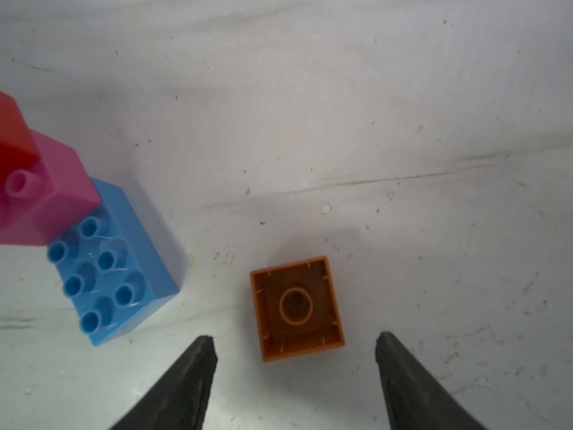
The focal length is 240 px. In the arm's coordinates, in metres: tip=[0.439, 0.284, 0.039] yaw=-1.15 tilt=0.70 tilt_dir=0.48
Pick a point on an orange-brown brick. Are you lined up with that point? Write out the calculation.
Orange-brown brick: at (296, 294)
Going straight down, the gripper lands at: (293, 348)
Offset right in the picture ≈ 0.001 m
Offset up in the picture ≈ 0.019 m
Picture right, in the arm's axes = (cos(yaw), sin(yaw)) = (cos(-1.15), sin(-1.15)) = (0.408, -0.913)
Picture up, in the arm's axes = (-sin(yaw), cos(yaw)) = (0.913, 0.408)
Move = offset right × picture right + offset up × picture up = 0.001 × (0.408, -0.913) + 0.019 × (0.913, 0.408) = (0.018, 0.007) m
Target = tip + move = (0.439, 0.284) + (0.018, 0.007) = (0.457, 0.291) m
Length of the move = √(0.018² + 0.007²) = 0.019 m
Lined up (within 0.02 m)? 0.019 < 0.02, so yes
